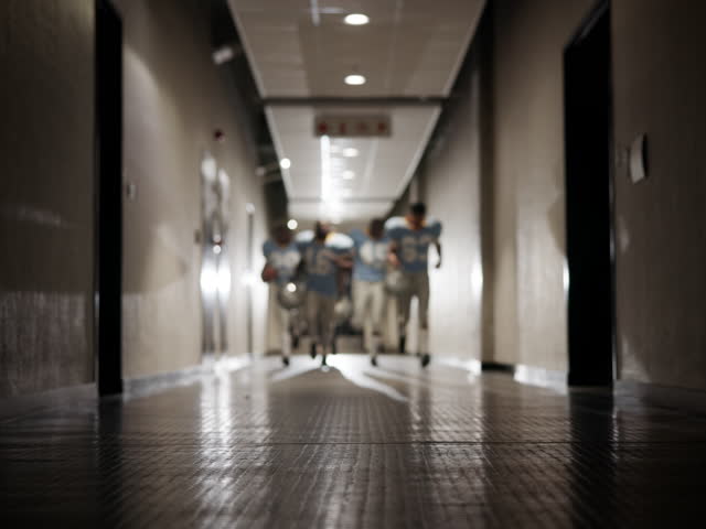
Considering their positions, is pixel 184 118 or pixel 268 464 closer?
pixel 268 464

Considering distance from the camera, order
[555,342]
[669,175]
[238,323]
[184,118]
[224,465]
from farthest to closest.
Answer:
[238,323] → [184,118] → [555,342] → [669,175] → [224,465]

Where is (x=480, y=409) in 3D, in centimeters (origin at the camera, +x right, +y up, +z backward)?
(57, -64, -442)

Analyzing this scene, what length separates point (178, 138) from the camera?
25.0 feet

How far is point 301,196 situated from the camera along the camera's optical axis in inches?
828

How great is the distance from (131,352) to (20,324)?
1.91m

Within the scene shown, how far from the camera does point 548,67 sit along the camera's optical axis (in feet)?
22.4

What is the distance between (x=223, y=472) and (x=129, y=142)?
3.87 meters

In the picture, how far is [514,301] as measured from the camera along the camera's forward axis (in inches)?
326

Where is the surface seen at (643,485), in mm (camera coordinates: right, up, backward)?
(619, -471, -2122)

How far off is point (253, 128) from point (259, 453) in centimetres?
1100

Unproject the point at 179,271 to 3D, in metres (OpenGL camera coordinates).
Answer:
(-1.32, -0.05, -7.54)

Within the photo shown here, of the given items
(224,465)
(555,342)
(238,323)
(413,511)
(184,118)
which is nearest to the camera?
(413,511)

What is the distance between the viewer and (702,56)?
3886 millimetres

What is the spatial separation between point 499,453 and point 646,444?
1.61 feet

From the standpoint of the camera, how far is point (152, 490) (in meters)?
2.09

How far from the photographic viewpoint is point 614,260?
5270 mm

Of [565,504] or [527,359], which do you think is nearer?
[565,504]

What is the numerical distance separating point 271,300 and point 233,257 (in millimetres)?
11675

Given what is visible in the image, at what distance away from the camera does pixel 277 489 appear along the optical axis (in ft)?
6.85

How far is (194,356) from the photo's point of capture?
8.30 metres

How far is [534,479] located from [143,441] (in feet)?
4.55

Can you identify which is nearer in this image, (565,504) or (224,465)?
(565,504)
